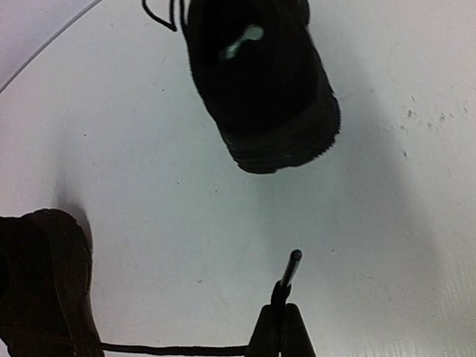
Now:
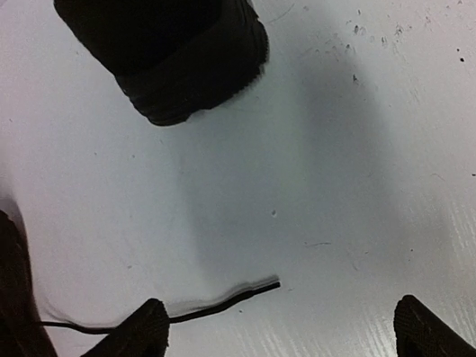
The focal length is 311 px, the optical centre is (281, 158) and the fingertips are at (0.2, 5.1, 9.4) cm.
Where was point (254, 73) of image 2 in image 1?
[330, 142]
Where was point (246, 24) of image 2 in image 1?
[330, 104]
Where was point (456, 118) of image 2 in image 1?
out of view
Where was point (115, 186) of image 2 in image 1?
[196, 213]
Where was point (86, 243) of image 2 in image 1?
[158, 257]
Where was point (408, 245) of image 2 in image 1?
[431, 285]
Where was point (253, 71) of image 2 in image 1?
[330, 140]
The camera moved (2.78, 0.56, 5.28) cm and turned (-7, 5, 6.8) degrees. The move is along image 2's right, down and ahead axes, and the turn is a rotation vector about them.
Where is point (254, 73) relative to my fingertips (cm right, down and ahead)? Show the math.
Match in image 1: (330, 142)
Lens distortion: small
Corrected for the turn = (330, 142) rotated by (7, -5, -6.8) degrees = (299, 100)
Disparity in x = 299 - 254 = 45 px
Pixels from centre = 299 - 281 = 18 px
Depth = (focal length * move right - pixels from centre * move ahead) / disparity = (311 * 2.78 - 18 * 5.28) / 45 = (864.58 - 95.04) / 45 = 769.54 / 45 = 17.1 cm
Right of the camera ~ -1.5 cm
Down from the camera ~ -4.9 cm
Offset = (right, down, depth) - fingertips = (-1.5, -4.9, 17.1) - (0.2, 5.1, 9.4) = (-1.7, -10.0, 7.7) cm
Is that point where the fingertips would close? no
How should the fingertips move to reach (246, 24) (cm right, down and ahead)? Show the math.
Match in image 1: (330, 104)
Lens distortion: large, but it has little effect on this depth
Corrected for the turn = (330, 104) rotated by (7, -5, -6.8) degrees = (294, 61)
Disparity in x = 294 - 246 = 48 px
Pixels from centre = 294 - 281 = 13 px
Depth = (focal length * move right - pixels from centre * move ahead) / disparity = (311 * 2.78 - 13 * 5.28) / 48 = (864.58 - 68.64) / 48 = 795.94 / 48 = 16.6 cm
Right of the camera ~ -2.0 cm
Down from the camera ~ -7.7 cm
Offset = (right, down, depth) - fingertips = (-2.0, -7.7, 16.6) - (0.2, 5.1, 9.4) = (-2.2, -12.8, 7.2) cm
Is that point where the fingertips would close? no
